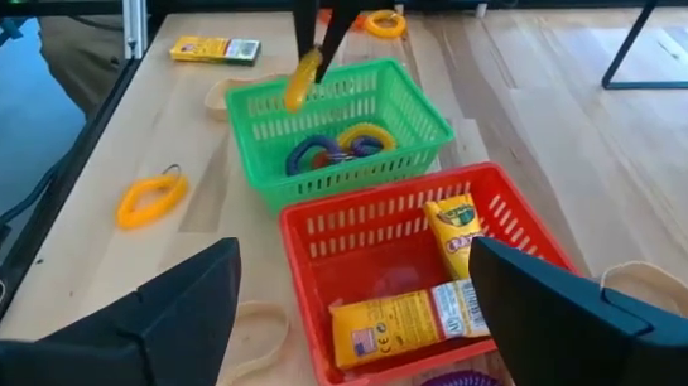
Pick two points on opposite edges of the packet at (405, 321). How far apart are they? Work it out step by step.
True span ~ 3.0 cm
Edges: (399, 296), (412, 350)
Apparent span = sqrt((412 - 399)**2 + (350 - 296)**2) = 56 px
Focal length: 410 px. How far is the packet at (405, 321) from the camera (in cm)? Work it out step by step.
Depth = focal length * true span / apparent span = 410 * 3.0 / 56 = 22.0 cm
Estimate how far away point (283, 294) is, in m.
0.279
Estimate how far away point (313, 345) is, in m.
0.200
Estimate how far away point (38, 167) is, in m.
1.511
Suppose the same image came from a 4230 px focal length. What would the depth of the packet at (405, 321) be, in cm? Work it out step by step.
Depth = focal length * true span / apparent span = 4230 * 3.0 / 56 = 226.6 cm
